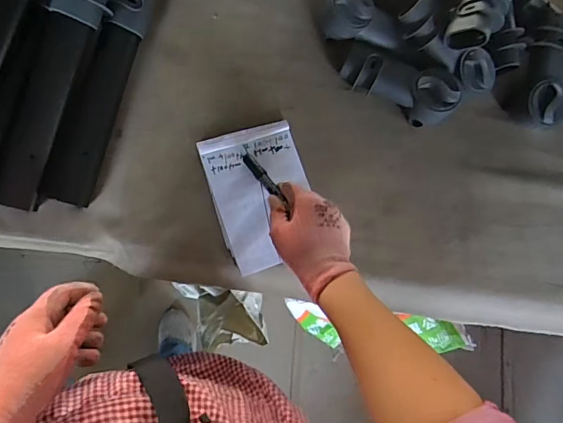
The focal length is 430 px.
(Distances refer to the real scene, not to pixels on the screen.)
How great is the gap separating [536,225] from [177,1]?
24.25 inches

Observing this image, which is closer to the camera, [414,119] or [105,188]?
[105,188]

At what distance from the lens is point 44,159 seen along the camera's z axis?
1.594 ft

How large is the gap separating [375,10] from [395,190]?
0.249 meters

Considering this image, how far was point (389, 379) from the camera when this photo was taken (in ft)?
1.272

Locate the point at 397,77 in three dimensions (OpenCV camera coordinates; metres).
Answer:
(0.165, -0.193, 0.613)

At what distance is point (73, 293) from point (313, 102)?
0.393m

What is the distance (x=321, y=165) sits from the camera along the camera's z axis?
1.936 ft

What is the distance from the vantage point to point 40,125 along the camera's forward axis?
0.484m

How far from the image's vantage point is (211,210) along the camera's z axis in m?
0.546

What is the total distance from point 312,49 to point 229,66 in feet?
0.416

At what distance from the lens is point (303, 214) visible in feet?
1.529

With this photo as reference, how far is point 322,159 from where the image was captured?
1.941ft

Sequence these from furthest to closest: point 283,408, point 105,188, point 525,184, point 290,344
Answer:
point 290,344 > point 525,184 > point 105,188 > point 283,408

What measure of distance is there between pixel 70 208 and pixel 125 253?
0.290ft

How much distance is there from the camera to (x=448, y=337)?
104.3 cm

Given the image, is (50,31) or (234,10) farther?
(234,10)

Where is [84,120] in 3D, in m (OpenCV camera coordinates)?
(-0.242, -0.112, 0.504)

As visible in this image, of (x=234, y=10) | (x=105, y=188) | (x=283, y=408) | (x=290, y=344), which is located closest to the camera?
(x=283, y=408)

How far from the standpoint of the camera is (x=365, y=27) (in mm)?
588

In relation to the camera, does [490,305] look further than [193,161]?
Yes

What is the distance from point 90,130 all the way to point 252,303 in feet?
1.464

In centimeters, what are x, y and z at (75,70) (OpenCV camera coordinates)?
(-25.0, -17.1, 49.3)
